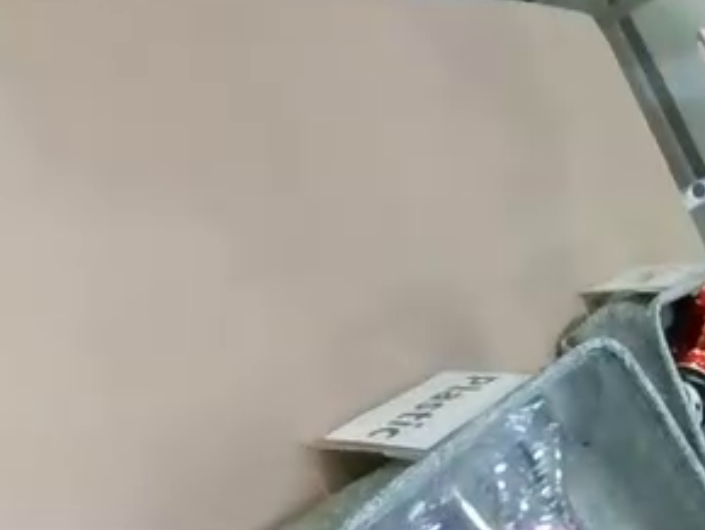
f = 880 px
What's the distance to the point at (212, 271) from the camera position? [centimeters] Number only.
46.9
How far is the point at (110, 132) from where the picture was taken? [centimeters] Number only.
46.1
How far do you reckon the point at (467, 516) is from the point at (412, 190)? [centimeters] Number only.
22.9
